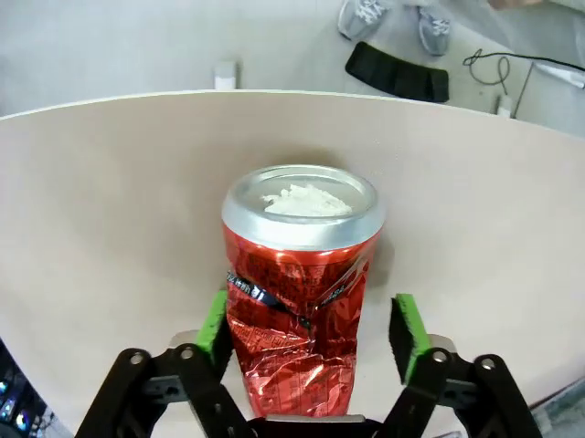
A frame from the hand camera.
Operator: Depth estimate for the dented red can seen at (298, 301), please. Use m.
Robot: 0.100 m
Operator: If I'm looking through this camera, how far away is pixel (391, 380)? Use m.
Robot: 0.204 m
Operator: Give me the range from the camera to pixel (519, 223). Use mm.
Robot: 154 mm
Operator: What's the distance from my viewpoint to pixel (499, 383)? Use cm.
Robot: 7.9 cm
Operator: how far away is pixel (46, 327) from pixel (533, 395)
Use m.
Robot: 0.475 m
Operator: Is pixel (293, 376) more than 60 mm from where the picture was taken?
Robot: Yes
